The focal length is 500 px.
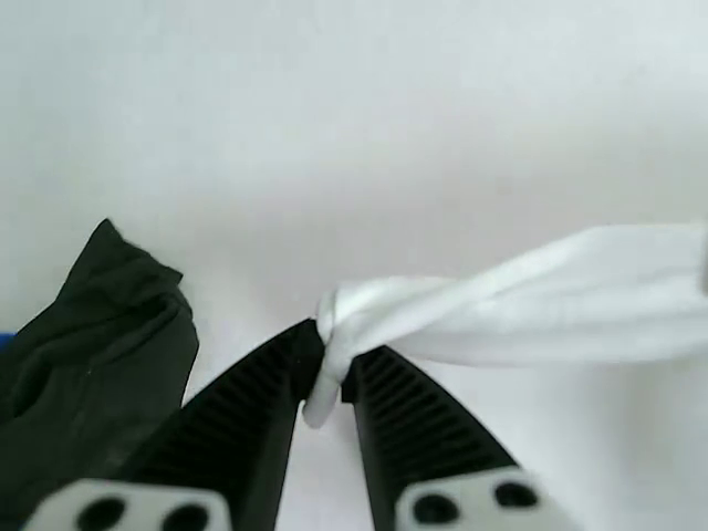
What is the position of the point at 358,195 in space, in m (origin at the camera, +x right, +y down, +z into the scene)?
(0.003, -0.037, 0.259)

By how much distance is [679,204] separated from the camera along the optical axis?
0.246 meters

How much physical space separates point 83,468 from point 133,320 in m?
0.068

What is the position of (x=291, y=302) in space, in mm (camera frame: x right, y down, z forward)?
(-32, 19, 258)

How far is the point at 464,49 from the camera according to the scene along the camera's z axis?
26.2cm

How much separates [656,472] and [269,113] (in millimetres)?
263

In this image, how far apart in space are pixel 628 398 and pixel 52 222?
0.311 meters

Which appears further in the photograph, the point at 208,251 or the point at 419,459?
the point at 208,251

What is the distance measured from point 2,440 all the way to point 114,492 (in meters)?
0.182

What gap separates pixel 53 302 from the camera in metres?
0.253

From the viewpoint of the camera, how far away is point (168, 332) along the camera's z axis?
0.239 meters

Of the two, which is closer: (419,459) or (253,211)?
(419,459)

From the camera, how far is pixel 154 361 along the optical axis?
0.239 meters

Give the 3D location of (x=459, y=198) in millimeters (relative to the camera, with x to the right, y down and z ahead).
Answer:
(54, -34, 253)

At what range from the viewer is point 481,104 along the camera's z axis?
25.7 centimetres

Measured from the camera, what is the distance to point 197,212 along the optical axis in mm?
267

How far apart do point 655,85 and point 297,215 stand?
0.193m

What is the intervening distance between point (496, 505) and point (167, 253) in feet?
0.757

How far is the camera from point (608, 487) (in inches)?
9.35

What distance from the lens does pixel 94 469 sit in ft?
0.719
